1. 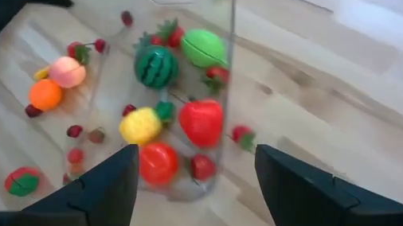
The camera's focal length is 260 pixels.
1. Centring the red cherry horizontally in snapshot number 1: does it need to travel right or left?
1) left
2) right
2) right
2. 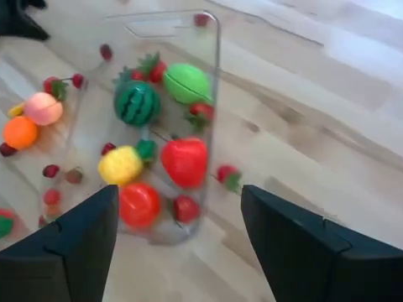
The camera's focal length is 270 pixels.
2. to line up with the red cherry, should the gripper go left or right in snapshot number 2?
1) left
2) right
1) left
